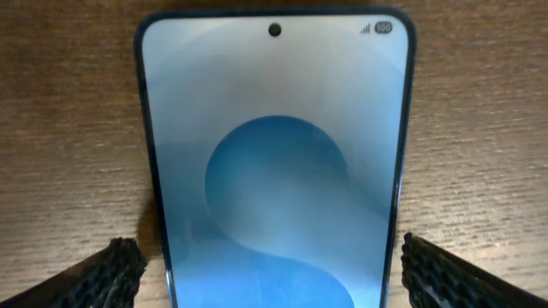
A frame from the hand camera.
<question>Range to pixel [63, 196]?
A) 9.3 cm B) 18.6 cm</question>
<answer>A</answer>
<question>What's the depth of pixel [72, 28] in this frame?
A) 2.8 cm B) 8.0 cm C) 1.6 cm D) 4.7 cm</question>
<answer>B</answer>
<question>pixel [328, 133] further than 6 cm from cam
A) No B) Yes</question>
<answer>B</answer>
